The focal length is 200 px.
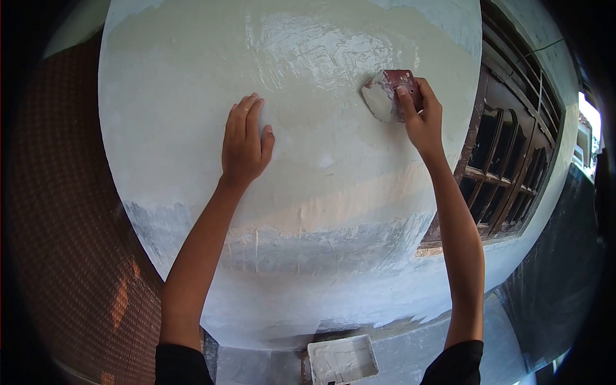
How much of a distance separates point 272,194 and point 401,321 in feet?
4.005

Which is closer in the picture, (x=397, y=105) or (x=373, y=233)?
(x=397, y=105)

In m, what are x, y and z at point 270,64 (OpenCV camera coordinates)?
(-0.060, -0.218, 0.265)

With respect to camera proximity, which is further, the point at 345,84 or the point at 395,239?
the point at 395,239

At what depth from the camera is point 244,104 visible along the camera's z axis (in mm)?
278

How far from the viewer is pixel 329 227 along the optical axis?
0.467 m

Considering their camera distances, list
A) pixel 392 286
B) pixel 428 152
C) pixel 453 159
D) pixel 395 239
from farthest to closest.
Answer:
pixel 392 286 → pixel 395 239 → pixel 453 159 → pixel 428 152

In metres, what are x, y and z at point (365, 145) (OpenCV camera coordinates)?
(0.111, -0.099, 0.357)

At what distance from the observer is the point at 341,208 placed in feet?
1.440

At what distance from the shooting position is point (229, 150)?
30.9 centimetres

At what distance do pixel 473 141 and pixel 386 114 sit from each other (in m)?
0.344

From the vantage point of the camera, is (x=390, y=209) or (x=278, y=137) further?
(x=390, y=209)

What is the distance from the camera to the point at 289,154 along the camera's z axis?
1.179 ft

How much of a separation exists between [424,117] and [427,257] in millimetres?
544

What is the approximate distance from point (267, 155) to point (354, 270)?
1.450ft

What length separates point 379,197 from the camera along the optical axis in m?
0.429

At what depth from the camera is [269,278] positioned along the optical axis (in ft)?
1.893

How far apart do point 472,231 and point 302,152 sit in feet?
1.096

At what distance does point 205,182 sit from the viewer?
36.8cm

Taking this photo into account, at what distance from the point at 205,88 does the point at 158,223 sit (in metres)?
0.387

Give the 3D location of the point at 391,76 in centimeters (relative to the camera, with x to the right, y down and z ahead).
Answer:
(12.9, -18.6, 24.2)

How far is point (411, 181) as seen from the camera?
0.409m

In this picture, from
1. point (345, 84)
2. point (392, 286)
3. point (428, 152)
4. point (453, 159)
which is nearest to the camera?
point (428, 152)
